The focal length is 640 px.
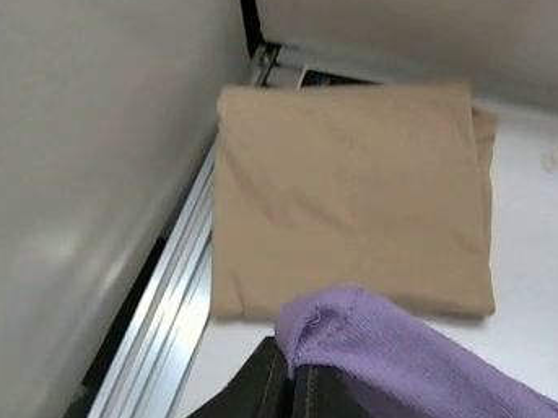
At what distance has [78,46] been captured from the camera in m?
0.450

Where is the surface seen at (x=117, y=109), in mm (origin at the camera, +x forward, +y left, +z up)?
(518, 125, 76)

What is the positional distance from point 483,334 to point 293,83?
0.330 meters

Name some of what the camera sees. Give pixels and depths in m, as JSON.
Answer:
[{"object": "folded tan t-shirt", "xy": [352, 195], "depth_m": 0.586}, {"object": "aluminium rail", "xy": [145, 350], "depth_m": 0.568}]

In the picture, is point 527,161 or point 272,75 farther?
point 272,75

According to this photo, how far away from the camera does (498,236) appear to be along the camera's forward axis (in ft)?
1.873

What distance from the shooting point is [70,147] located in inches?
18.70

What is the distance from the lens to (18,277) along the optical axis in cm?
45.9

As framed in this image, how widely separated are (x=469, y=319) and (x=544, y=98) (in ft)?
0.802

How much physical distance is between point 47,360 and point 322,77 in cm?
38.9

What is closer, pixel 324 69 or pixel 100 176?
pixel 100 176

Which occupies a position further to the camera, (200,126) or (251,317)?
(200,126)

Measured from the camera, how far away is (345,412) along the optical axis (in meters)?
0.095

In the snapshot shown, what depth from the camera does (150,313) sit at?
0.586 meters

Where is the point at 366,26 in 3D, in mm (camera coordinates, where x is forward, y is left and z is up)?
(642, -87, 176)

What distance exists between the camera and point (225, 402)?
101 mm

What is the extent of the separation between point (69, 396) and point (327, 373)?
0.524 m

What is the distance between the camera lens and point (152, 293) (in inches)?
23.61
